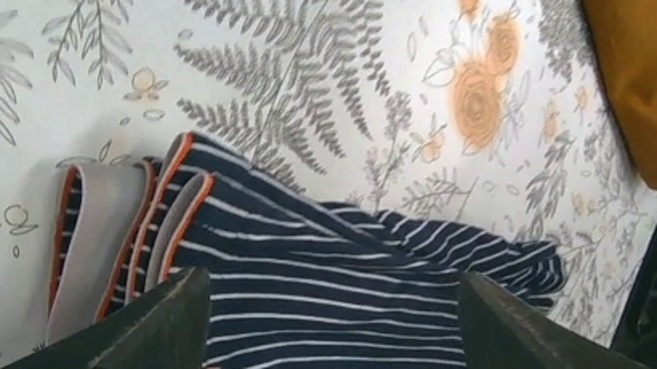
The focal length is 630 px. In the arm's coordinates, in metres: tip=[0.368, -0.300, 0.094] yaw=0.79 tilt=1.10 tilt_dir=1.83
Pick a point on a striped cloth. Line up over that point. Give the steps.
Striped cloth: pixel (335, 337)
Going straight down, the gripper lands at: (164, 262)
Offset right in the image ≈ 0.066 m
Offset up in the image ≈ -0.032 m
Image right, in the arm's axes = (cos(yaw), sin(yaw)) = (cos(0.79), sin(0.79)) = (0.704, 0.710)
Image up, in the arm's axes = (-sin(yaw), cos(yaw)) = (-0.710, 0.704)
Move = offset right * image right + offset up * image up = 0.066 * (0.704, 0.710) + (-0.032) * (-0.710, 0.704) = (0.069, 0.024) m
Target = tip + move = (0.368, -0.300) + (0.069, 0.024) = (0.437, -0.276) m
Length of the move = sqrt(0.069^2 + 0.024^2) = 0.073 m
Lined up before the move (within 0.02 m)? 0.073 >= 0.02, so no
